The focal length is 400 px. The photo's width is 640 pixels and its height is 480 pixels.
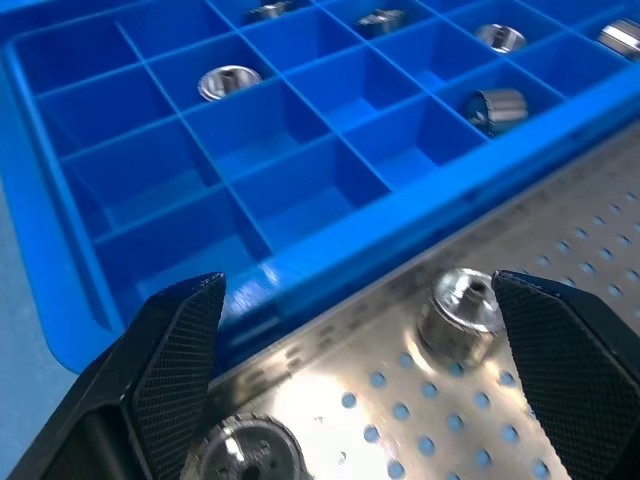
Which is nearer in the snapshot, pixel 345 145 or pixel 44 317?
pixel 44 317

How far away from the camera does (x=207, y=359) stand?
90 millimetres

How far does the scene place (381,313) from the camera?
0.585ft

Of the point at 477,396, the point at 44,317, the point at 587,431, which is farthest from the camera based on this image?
the point at 477,396

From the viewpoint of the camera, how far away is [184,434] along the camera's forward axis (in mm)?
75

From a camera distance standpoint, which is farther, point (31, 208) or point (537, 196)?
point (537, 196)

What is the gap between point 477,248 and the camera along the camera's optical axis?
0.195 metres

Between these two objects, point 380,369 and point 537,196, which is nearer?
point 380,369

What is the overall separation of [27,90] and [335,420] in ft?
0.646

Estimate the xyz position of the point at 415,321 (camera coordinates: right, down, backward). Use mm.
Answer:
(46, 37, -180)

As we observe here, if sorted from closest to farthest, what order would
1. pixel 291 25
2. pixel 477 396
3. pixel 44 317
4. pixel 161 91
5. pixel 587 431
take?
pixel 587 431
pixel 44 317
pixel 477 396
pixel 161 91
pixel 291 25

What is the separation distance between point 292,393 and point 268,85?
0.488ft

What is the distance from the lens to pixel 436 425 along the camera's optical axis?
0.158 metres

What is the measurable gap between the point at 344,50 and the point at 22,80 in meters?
0.158

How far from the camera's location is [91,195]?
0.190 metres

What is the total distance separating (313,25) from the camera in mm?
245

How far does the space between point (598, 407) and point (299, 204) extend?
159mm

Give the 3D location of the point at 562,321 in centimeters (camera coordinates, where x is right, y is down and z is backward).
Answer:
(4.6, 1.5, -7.4)

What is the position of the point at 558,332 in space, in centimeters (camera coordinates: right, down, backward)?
(4.6, 1.8, -7.5)

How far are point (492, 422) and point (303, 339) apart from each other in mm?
86

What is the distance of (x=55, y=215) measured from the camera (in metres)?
0.134

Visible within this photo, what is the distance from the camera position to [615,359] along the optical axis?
6.2 cm

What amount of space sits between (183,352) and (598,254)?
0.209 metres
